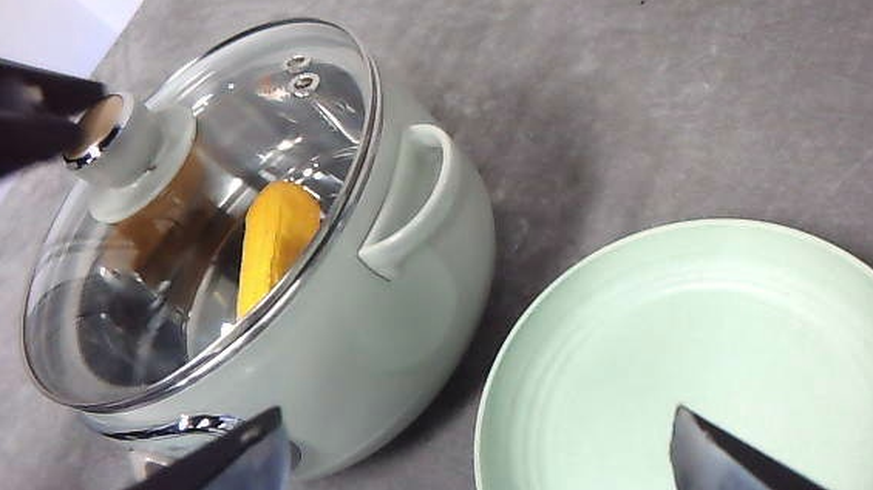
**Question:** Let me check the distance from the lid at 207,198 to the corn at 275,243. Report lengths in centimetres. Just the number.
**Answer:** 8

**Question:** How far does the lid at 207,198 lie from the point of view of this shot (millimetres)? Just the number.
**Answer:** 446

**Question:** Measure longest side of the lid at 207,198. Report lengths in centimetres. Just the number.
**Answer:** 23

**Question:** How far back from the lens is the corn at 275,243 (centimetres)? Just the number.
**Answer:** 40

